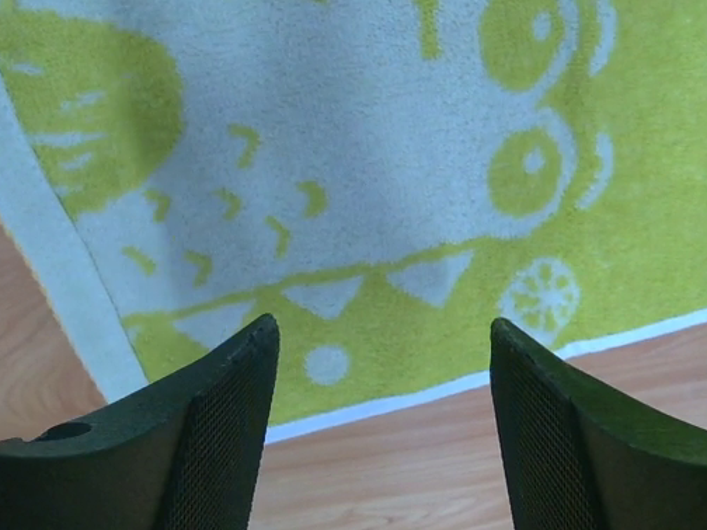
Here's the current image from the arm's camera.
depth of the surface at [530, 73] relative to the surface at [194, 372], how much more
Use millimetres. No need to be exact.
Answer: 39
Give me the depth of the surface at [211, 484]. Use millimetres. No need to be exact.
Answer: 97
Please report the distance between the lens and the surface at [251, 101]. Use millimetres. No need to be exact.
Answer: 138
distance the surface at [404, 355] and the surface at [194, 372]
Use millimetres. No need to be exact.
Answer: 89
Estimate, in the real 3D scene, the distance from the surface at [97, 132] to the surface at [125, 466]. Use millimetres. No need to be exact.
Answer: 96
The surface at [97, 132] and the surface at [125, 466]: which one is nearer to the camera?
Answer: surface at [125, 466]
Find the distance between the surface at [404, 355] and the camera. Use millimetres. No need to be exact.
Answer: 181
